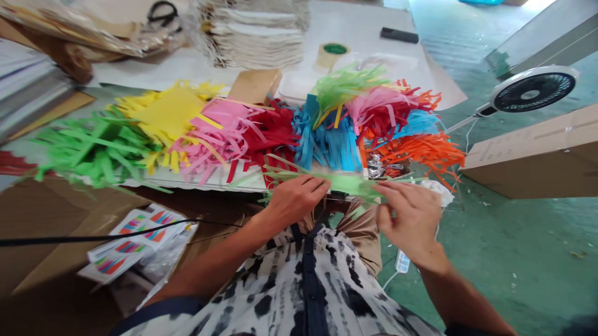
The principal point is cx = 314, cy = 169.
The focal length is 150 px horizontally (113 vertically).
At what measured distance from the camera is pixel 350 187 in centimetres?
32.7

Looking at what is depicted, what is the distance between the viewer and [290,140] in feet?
1.112

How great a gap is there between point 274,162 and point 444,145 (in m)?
0.413

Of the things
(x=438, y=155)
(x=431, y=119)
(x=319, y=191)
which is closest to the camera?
(x=319, y=191)

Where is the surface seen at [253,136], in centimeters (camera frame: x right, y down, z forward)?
(-13.5, -9.7, 32.7)

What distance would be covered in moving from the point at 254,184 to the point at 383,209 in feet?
0.874

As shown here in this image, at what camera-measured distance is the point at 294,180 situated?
10.76 inches

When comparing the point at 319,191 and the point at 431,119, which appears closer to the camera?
the point at 319,191

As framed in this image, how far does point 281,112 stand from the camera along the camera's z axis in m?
0.348

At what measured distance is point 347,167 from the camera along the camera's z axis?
13.87 inches

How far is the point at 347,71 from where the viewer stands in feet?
0.977

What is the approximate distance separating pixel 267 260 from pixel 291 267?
65 mm

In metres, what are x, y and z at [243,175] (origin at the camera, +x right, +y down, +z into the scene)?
(-0.164, 0.020, 0.338)

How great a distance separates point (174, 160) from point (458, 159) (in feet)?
2.189

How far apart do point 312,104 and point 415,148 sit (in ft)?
0.941

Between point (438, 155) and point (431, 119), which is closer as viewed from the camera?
point (431, 119)

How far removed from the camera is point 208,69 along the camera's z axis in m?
0.462

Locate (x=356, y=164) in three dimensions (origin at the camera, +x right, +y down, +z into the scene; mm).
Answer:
(104, -13, 359)

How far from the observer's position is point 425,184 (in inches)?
13.69

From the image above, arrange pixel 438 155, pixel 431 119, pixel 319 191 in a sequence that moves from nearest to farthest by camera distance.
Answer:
pixel 319 191, pixel 431 119, pixel 438 155

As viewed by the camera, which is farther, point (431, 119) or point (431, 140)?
point (431, 140)

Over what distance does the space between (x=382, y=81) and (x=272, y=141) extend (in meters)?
0.281

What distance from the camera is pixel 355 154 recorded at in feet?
1.204
